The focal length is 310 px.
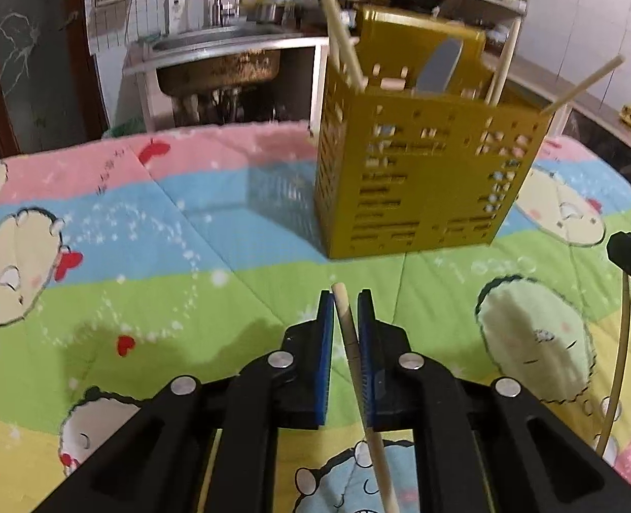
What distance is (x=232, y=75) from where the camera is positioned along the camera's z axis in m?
0.86

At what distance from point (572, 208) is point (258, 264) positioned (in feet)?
1.15

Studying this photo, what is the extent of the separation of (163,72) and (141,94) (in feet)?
0.52

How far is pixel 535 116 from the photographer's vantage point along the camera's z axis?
0.507 ft

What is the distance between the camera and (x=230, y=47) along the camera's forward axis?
2.373 ft

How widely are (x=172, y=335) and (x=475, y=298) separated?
8.14 inches

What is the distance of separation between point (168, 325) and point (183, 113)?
55.52 inches

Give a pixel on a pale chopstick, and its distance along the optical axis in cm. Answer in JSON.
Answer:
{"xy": [379, 455], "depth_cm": 9.6}

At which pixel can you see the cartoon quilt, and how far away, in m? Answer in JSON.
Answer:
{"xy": [141, 255], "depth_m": 0.215}

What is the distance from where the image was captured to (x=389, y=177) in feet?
0.59

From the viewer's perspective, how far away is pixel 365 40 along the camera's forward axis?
17.4 centimetres

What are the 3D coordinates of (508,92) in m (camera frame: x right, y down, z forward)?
(0.153, -0.129, 0.191)

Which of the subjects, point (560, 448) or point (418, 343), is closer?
point (560, 448)

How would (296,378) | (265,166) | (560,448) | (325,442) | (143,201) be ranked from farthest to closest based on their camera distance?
(265,166) > (143,201) > (325,442) > (296,378) > (560,448)

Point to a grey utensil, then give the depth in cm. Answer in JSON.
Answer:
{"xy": [439, 65], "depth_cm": 17.0}

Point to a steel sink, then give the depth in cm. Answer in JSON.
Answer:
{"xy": [218, 52], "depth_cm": 71.4}

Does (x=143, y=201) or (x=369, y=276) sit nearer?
(x=369, y=276)

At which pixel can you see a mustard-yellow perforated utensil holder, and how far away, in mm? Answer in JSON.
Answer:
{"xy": [421, 174], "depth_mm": 182}

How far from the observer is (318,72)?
3.047ft

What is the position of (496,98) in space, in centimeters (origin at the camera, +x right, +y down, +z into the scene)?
(14.5, -12.6, 19.9)

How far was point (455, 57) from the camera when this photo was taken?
158mm

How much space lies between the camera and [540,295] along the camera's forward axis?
0.677 feet
